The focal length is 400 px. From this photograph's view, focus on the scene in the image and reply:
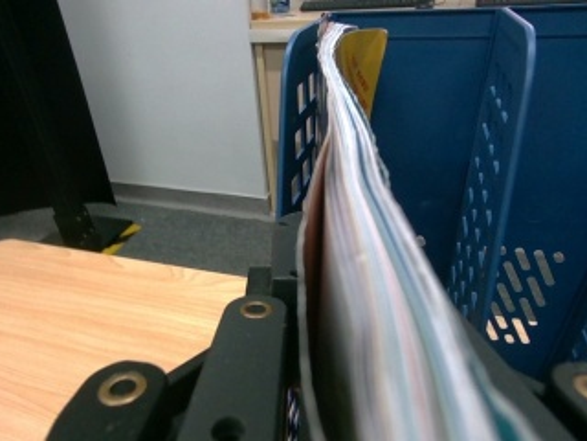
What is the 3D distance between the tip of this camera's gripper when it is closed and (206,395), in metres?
0.064

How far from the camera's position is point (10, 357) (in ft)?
1.219

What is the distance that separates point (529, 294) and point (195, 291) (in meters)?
0.317

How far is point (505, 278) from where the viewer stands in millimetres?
267

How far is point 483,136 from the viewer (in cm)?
19.4

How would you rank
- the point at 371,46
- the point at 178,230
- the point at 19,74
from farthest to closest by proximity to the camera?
the point at 178,230 → the point at 19,74 → the point at 371,46

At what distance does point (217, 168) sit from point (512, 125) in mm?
1560

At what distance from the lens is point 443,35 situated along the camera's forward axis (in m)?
0.201

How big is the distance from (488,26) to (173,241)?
59.02 inches

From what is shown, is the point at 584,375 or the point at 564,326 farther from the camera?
the point at 564,326

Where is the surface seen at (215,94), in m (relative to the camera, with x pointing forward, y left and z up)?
(1.451, 0.285, 0.460)

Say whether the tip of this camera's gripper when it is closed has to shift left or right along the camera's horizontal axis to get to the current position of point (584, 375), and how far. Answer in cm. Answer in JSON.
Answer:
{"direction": "right", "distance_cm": 3.8}

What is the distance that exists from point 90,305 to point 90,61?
1.401 metres

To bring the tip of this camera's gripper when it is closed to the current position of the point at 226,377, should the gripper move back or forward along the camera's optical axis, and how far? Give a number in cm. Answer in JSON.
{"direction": "back", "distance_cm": 5.6}

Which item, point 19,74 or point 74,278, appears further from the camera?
point 19,74

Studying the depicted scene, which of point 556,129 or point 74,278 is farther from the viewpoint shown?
point 74,278

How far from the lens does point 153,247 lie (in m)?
1.546

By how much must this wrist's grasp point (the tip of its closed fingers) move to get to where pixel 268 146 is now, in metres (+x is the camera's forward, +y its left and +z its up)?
(1.420, 0.102, 0.292)

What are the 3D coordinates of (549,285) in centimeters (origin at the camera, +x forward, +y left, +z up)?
(26.1, -16.6, -4.2)

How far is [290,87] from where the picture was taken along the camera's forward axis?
0.156 metres

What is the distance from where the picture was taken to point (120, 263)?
48.4cm

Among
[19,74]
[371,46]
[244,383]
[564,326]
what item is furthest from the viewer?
[19,74]

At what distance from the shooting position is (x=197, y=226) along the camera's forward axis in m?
1.651

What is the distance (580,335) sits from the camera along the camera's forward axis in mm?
251

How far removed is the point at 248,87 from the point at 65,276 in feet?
3.568

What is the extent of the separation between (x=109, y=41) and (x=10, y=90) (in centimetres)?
38.1

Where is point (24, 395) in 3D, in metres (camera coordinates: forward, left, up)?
(0.336, 0.232, -0.151)
